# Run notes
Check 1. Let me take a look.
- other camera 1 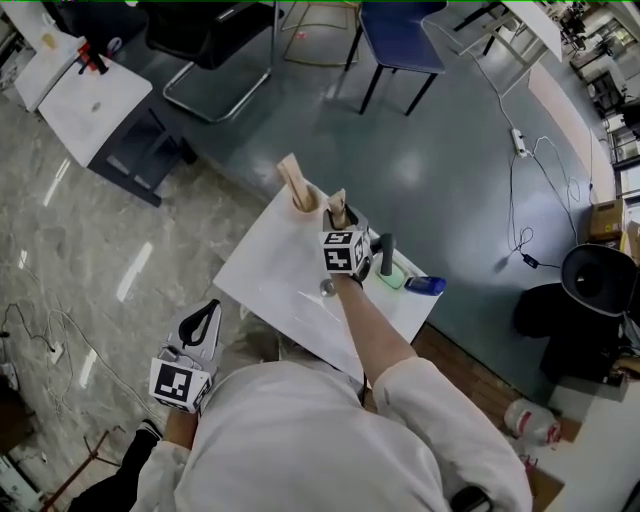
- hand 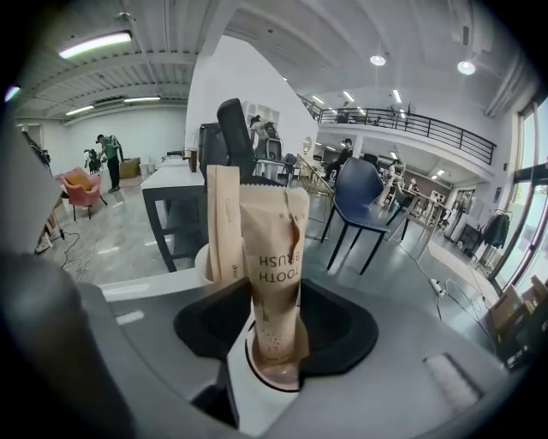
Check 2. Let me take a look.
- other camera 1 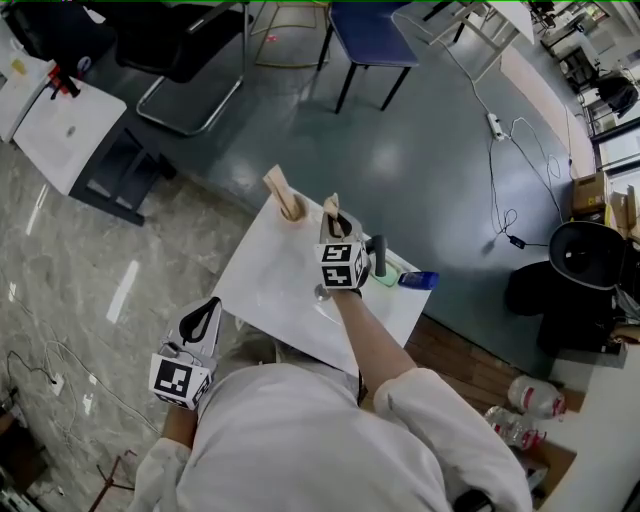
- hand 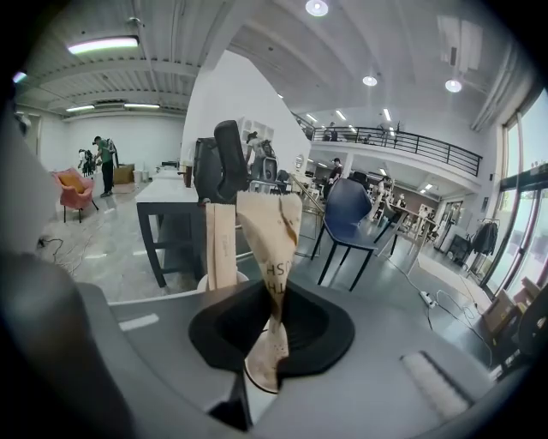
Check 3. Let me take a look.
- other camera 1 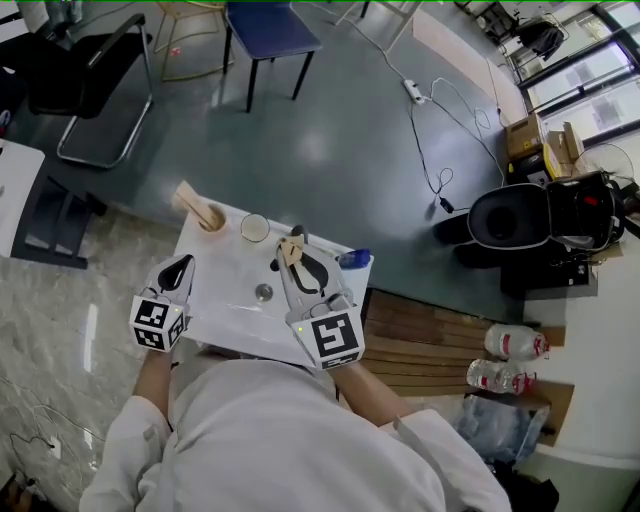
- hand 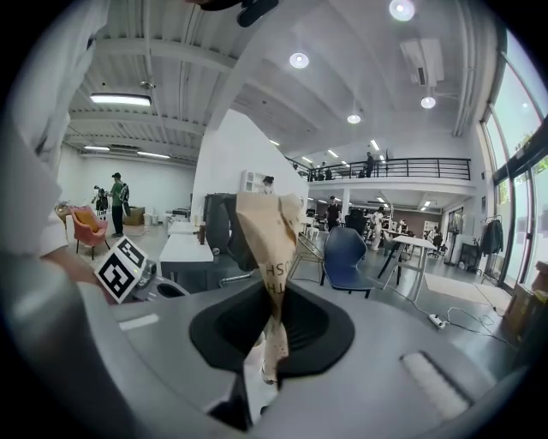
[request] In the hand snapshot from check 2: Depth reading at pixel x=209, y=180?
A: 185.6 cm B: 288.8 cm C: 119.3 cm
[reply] A
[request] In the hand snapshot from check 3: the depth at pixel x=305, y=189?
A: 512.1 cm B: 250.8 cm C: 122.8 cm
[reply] A
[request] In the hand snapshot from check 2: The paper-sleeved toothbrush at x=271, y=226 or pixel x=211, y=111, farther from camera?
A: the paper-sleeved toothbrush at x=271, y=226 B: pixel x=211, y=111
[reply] B
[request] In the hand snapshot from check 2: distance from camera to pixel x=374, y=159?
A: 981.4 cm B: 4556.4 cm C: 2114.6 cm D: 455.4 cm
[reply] D
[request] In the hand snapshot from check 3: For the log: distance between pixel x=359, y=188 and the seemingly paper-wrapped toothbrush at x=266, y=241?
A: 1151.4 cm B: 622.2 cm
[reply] B
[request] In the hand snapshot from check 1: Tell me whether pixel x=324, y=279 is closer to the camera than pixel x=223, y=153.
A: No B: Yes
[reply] B
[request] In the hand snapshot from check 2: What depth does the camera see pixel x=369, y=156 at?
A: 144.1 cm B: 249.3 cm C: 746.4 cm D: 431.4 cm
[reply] D
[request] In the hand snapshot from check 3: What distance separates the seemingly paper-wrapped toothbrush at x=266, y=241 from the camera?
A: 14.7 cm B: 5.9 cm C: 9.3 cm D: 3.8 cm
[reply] C
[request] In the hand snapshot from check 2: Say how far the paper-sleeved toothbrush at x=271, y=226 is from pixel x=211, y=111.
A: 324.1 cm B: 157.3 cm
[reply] A
